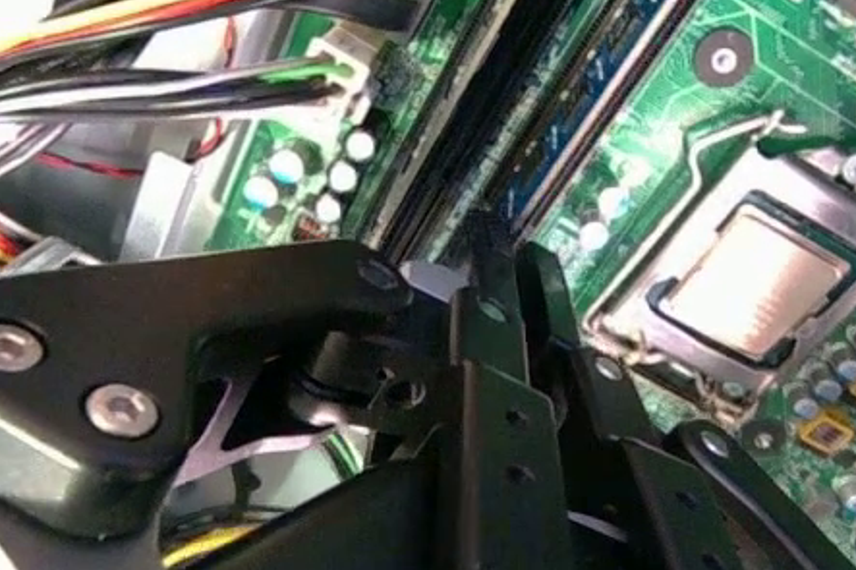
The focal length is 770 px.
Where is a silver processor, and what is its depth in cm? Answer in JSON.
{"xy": [768, 277], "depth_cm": 17.5}
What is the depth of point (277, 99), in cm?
13.6
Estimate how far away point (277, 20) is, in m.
0.170
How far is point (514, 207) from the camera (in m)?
0.176
